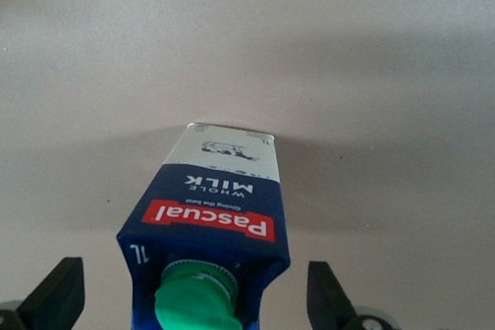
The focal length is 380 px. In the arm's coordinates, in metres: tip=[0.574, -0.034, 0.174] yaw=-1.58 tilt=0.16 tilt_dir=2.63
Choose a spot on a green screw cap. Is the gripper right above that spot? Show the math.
Green screw cap: at (194, 308)
Where the gripper would land: (196, 281)
Offset right in the picture ≈ 0.002 m
Offset up in the picture ≈ 0.001 m
Picture right, in the arm's axes = (cos(yaw), sin(yaw)) = (cos(-1.58), sin(-1.58)) = (-0.009, -1.000)
Picture up, in the arm's axes = (-sin(yaw), cos(yaw)) = (1.000, -0.009)
Move = offset right · picture right + offset up · picture up = 0.002 · (-0.009, -1.000) + 0.001 · (1.000, -0.009) = (0.001, -0.002) m
Goal = tip + move = (0.574, -0.034) + (0.001, -0.002) = (0.575, -0.036) m
Length of the move = √(0.001² + (-0.002)²) = 0.002 m
Lined up (within 0.02 m)? 0.002 < 0.02, so yes
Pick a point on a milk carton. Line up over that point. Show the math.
Milk carton: at (208, 232)
Where the gripper would land: (196, 281)
Offset right in the picture ≈ 0.006 m
Offset up in the picture ≈ 0.023 m
Picture right, in the arm's axes = (cos(yaw), sin(yaw)) = (cos(-1.58), sin(-1.58)) = (-0.009, -1.000)
Picture up, in the arm's axes = (-sin(yaw), cos(yaw)) = (1.000, -0.009)
Move = offset right · picture right + offset up · picture up = 0.006 · (-0.009, -1.000) + 0.023 · (1.000, -0.009) = (0.023, -0.006) m
Goal = tip + move = (0.574, -0.034) + (0.023, -0.006) = (0.597, -0.040) m
Length of the move = √(0.023² + (-0.006)²) = 0.024 m
Lined up already (within 0.02 m)? 0.024 ≥ 0.02, so no
